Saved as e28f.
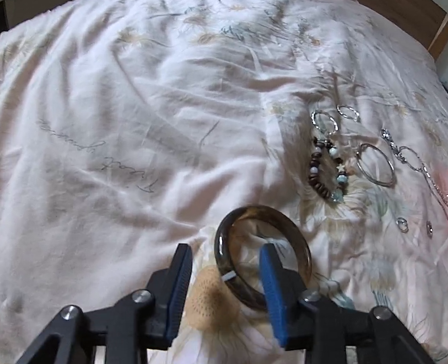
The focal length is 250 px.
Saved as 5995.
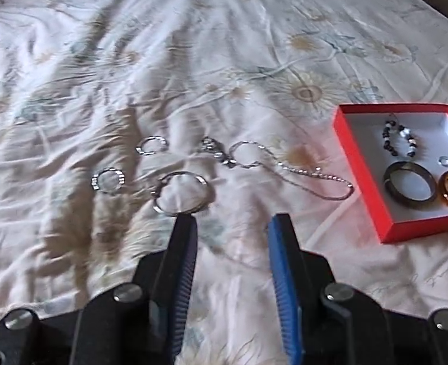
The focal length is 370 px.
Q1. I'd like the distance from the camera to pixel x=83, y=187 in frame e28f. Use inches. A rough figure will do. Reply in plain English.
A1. That's 7 in.

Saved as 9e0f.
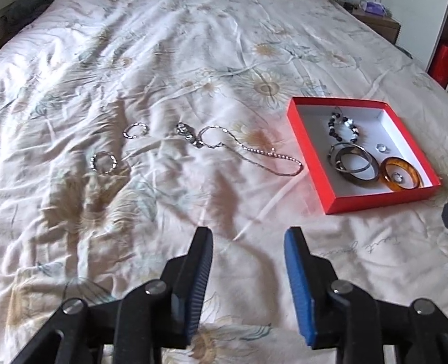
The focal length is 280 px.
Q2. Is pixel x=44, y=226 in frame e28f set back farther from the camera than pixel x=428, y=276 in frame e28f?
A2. no

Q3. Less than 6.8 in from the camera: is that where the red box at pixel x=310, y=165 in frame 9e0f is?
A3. no

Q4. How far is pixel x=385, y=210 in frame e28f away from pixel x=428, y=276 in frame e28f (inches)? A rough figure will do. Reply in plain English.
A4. approx 4 in

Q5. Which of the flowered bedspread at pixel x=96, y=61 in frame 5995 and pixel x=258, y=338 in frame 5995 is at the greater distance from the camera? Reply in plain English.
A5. The flowered bedspread at pixel x=96, y=61 in frame 5995, it's more distant.

